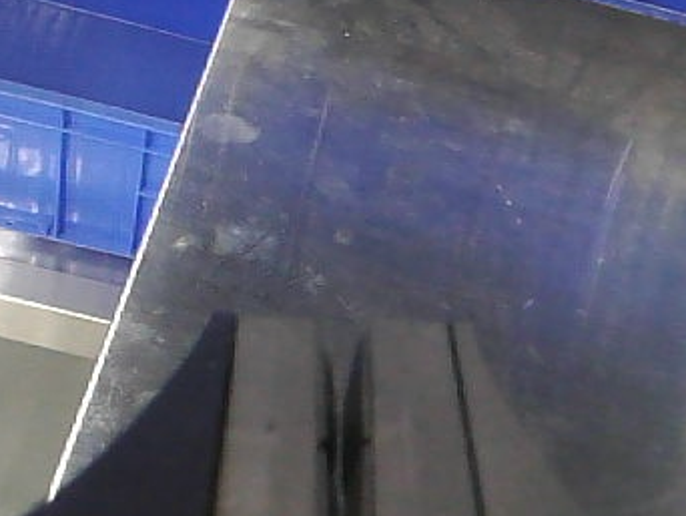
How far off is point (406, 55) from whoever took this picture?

The depth is 470 millimetres.

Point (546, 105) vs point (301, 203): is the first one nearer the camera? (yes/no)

no

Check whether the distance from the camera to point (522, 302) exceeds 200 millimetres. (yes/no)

yes

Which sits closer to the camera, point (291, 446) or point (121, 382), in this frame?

That would be point (291, 446).

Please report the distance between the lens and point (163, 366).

Approximately 333 millimetres.

